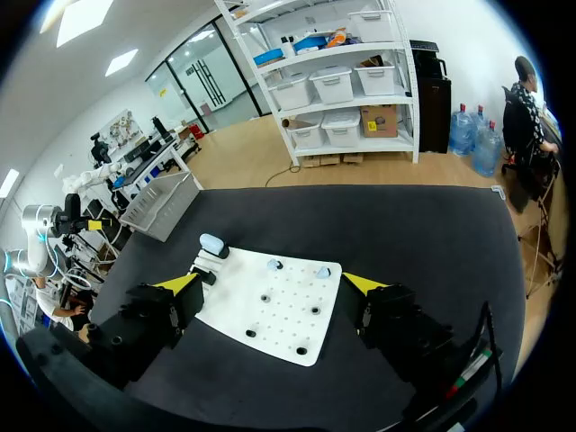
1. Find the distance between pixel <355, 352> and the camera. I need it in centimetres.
17.5 centimetres
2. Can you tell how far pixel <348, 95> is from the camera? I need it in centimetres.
110.1 centimetres
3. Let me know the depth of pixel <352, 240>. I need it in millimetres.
291 millimetres
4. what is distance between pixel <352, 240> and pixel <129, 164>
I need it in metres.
2.401 metres
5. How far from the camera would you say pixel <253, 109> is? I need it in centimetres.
348.9 centimetres
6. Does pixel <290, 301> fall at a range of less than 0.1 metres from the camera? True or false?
False
